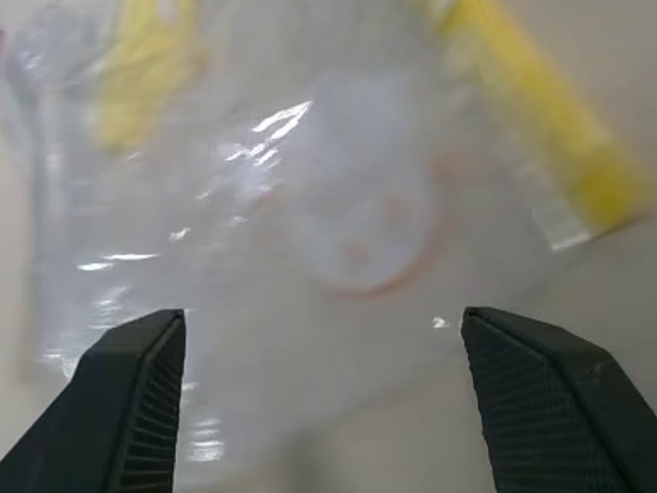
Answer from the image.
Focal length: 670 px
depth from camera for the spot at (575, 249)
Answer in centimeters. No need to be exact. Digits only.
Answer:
10
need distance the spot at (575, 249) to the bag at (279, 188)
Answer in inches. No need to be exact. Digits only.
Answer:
3
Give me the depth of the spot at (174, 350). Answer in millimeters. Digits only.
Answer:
87
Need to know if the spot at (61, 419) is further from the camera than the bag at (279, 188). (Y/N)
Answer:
N
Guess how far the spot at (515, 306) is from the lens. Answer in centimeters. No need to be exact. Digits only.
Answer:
10
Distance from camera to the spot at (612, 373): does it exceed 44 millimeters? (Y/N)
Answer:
Y
